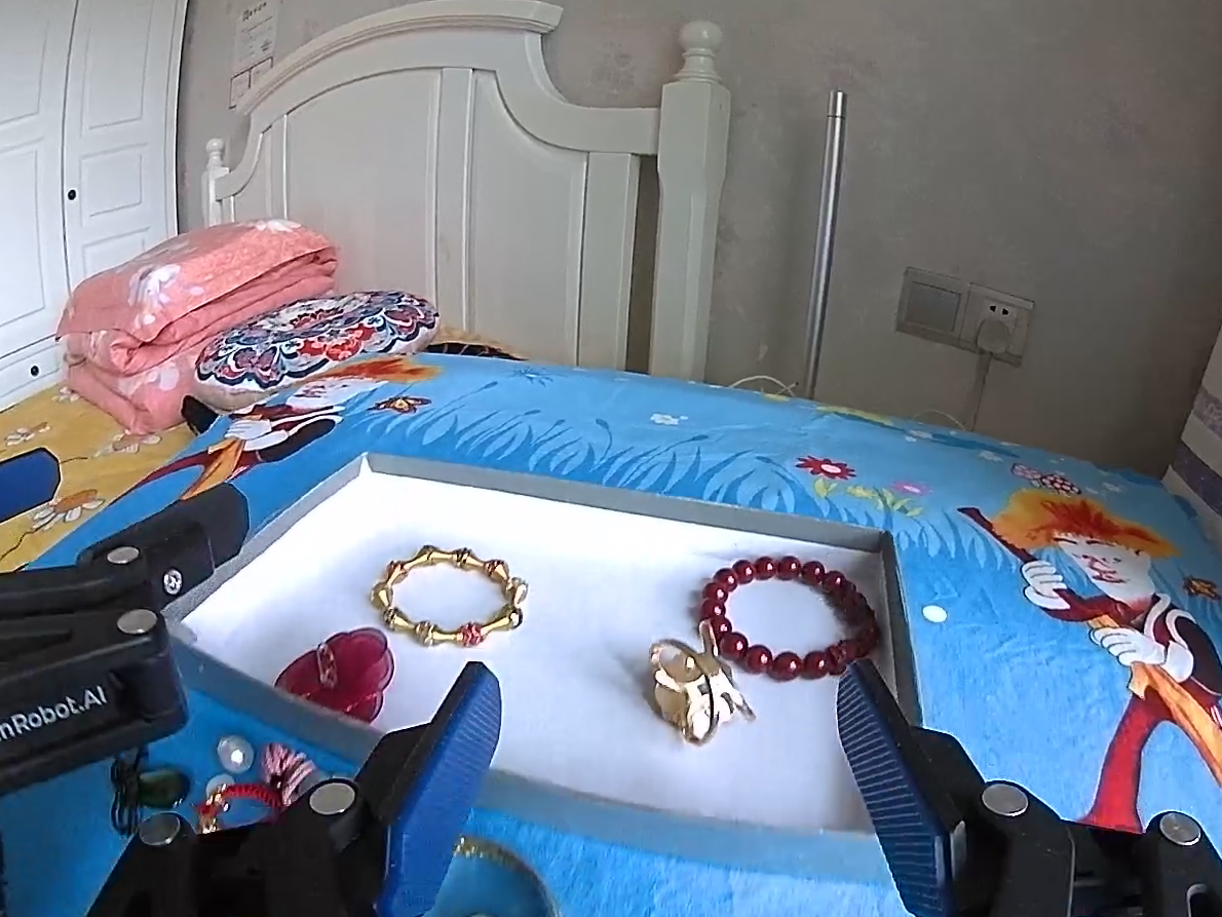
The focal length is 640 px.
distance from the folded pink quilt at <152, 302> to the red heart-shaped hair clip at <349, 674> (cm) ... 102.3
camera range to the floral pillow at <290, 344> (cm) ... 68.4
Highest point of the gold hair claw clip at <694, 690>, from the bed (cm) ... 1.9
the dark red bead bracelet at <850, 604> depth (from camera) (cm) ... 27.6
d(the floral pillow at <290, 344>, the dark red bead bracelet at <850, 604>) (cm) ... 74.6
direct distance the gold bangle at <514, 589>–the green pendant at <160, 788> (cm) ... 17.7
